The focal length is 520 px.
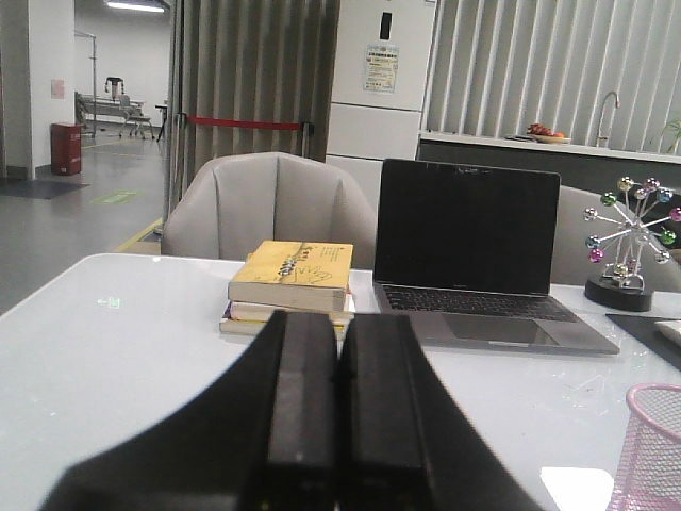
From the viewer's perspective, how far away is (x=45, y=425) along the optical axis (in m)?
0.436

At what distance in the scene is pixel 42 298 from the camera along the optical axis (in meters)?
0.692

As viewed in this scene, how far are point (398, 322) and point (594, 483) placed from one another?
413mm

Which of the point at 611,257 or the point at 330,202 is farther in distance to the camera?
the point at 330,202

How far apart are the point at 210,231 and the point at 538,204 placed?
2.183ft

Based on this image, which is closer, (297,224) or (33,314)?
(33,314)

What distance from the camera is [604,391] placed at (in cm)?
58.4

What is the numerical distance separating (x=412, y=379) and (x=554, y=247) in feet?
3.817

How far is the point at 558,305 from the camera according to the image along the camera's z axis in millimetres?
829

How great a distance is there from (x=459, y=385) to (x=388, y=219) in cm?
34.0

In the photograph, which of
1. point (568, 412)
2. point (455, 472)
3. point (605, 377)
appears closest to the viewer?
point (455, 472)

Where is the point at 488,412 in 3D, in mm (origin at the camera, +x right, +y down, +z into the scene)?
(146, 178, 518)

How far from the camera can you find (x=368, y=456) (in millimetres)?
72

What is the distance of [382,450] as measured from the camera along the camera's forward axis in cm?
7.3

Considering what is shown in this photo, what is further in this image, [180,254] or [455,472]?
[180,254]

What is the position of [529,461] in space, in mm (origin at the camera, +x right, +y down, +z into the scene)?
(161, 196, 449)

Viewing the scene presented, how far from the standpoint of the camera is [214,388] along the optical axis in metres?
0.085

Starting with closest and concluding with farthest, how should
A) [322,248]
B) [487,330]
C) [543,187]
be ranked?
[487,330], [322,248], [543,187]

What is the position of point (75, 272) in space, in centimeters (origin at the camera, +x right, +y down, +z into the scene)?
(-40.3, 6.1, 79.6)

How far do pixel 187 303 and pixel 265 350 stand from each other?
654mm

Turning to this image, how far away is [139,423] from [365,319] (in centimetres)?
40.9

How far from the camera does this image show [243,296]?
64.0cm

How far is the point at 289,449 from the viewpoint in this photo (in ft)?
0.241
